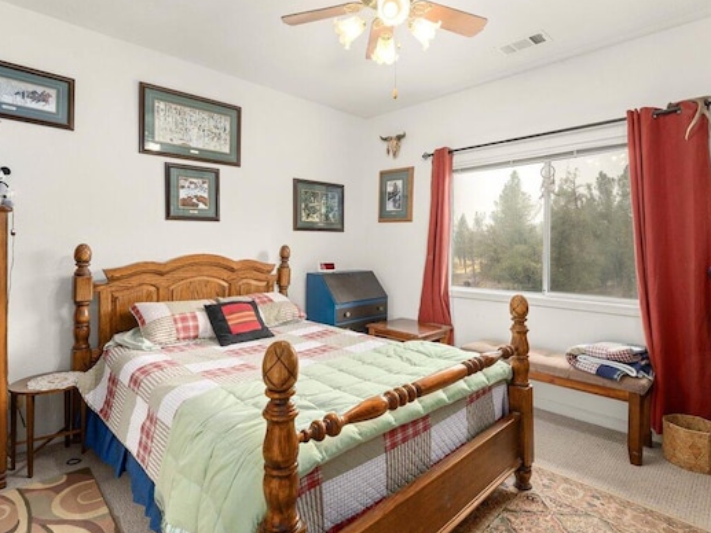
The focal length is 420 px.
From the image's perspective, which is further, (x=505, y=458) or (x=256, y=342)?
(x=256, y=342)

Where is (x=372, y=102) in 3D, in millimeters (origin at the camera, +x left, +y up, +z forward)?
(-163, 1636, 4231)

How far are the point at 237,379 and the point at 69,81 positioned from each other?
2319 mm

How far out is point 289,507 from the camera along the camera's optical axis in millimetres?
1157

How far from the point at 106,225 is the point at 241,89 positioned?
162 centimetres

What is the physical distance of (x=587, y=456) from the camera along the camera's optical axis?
2696 mm

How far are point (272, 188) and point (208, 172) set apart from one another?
642 millimetres

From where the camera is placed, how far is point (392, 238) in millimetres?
4485

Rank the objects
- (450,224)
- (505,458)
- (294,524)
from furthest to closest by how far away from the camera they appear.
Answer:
(450,224)
(505,458)
(294,524)

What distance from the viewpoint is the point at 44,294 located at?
271 cm

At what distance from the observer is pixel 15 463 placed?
8.19 feet

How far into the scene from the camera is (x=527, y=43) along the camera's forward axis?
2997mm

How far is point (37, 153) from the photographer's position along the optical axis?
2665 mm

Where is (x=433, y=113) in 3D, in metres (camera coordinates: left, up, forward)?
(-0.76, 1.49, 4.13)

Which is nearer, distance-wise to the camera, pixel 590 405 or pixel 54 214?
pixel 54 214

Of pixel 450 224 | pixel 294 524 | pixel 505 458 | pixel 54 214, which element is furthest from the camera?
pixel 450 224

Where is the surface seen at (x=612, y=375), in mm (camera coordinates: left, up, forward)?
(-1610, -687, 2633)

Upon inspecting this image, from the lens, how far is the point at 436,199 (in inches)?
155

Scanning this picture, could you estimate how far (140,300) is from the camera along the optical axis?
3042 millimetres

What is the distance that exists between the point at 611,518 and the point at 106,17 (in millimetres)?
4069

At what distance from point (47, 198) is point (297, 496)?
2597 mm

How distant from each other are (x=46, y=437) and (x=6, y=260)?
1106mm

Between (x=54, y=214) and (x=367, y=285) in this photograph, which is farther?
(x=367, y=285)
